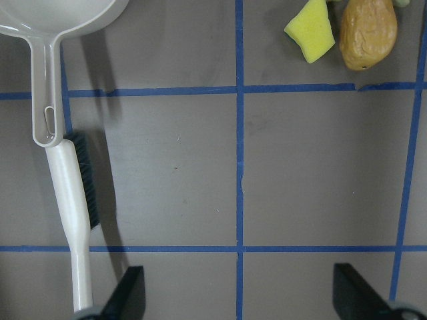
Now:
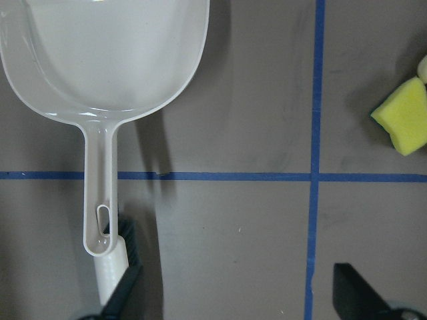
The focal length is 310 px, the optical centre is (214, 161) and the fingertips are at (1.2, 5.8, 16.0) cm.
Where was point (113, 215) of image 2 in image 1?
[58, 114]
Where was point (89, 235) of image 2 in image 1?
[37, 130]
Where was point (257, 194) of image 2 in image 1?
[192, 106]
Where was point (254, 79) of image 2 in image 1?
[184, 1]
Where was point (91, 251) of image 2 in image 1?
[40, 142]
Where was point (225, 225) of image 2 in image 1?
[165, 136]
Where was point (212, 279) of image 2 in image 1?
[157, 183]
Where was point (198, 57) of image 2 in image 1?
out of view
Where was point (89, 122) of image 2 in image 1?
[34, 36]
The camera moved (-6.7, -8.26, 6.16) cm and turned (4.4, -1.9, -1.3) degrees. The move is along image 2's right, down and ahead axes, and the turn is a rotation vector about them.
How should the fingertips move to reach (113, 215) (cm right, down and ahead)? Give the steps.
In image 1: (58, 114)
Lens distortion: small
With the camera's turn undone = (58, 114) rotated by (-4.4, 1.9, 1.3) degrees = (73, 135)
Disparity in y = 135 - 215 = -80 px
Pixels from centre = 135 - 161 = -26 px
Depth = (focal length × move down - pixels from centre × move ahead) / disparity = (310 × (-8.26) - (-26) × 6.16) / (-80) = (-2560.6 - (-160.16)) / (-80) = -2400.44 / (-80) = 30.0 cm
Right of the camera = (x - centre x) × depth / focal length = (113 - 214) × 30.0 / 310 = -9.8 cm
Down from the camera = (y - centre y) × depth / focal length = (215 - 161) × 30.0 / 310 = 5.2 cm
Offset = (right, down, depth) - fingertips = (-9.8, 5.2, 30.0) - (1.2, 5.8, 16.0) = (-11.0, -0.6, 14.0) cm
Between the fingers? no
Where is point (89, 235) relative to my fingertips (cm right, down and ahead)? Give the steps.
In image 1: (37, 130)
Lens distortion: small
With the camera's turn undone = (37, 130) rotated by (-4.4, 1.9, 1.3) degrees = (52, 150)
Disparity in y = 150 - 235 = -85 px
Pixels from centre = 150 - 161 = -11 px
Depth = (focal length × move down - pixels from centre × move ahead) / disparity = (310 × (-8.26) - (-11) × 6.16) / (-85) = (-2560.6 - (-67.76)) / (-85) = -2492.84 / (-85) = 29.3 cm
Right of the camera = (x - centre x) × depth / focal length = (89 - 214) × 29.3 / 310 = -11.8 cm
Down from the camera = (y - centre y) × depth / focal length = (235 - 161) × 29.3 / 310 = 7.0 cm
Offset = (right, down, depth) - fingertips = (-11.8, 7.0, 29.3) - (1.2, 5.8, 16.0) = (-13.0, 1.2, 13.3) cm
Between the fingers? no
